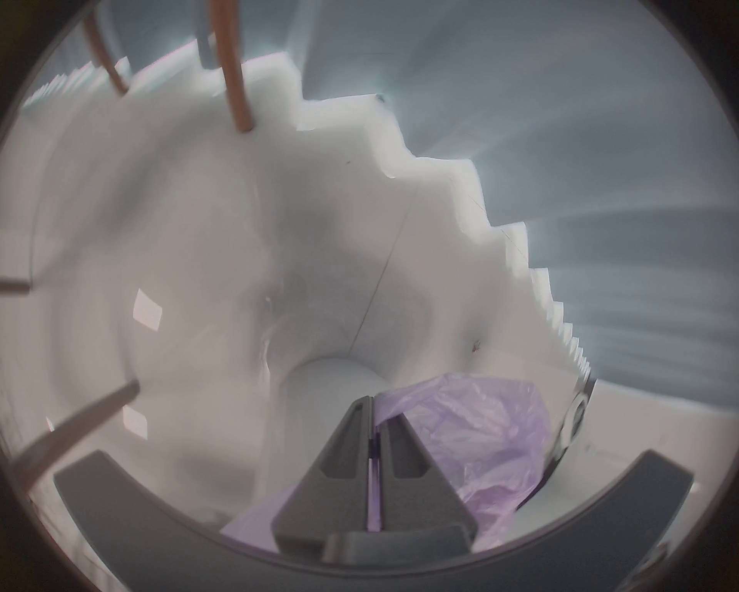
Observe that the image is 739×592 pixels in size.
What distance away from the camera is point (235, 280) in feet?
0.74

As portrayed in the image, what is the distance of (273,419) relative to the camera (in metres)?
0.25

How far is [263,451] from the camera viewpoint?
0.792 feet

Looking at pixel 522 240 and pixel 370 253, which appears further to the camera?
pixel 522 240

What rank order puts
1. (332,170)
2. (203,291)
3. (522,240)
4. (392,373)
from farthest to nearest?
(522,240), (392,373), (332,170), (203,291)

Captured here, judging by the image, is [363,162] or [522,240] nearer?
[363,162]

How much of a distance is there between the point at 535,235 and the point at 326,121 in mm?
510

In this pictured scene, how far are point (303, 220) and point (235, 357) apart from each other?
0.678 feet

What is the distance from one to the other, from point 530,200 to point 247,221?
0.44 meters

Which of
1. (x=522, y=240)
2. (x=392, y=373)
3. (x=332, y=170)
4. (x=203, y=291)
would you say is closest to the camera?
(x=203, y=291)

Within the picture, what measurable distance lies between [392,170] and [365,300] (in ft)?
0.73

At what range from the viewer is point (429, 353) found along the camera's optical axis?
35.5cm

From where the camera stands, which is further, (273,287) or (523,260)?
(523,260)

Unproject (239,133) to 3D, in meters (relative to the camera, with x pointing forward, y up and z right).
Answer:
(0.207, 0.238, -0.190)

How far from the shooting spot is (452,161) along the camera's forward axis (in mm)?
352

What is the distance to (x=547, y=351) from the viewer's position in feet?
1.90

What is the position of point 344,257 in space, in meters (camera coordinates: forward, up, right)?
(0.281, 0.056, -0.035)

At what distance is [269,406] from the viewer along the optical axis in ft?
0.82

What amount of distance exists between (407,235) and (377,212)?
6.2cm

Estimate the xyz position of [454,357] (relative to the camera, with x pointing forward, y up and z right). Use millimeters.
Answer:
(385, -127, 178)

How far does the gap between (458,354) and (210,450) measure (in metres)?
0.48

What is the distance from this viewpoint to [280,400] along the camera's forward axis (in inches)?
9.99

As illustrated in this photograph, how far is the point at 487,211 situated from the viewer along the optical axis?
0.34 metres
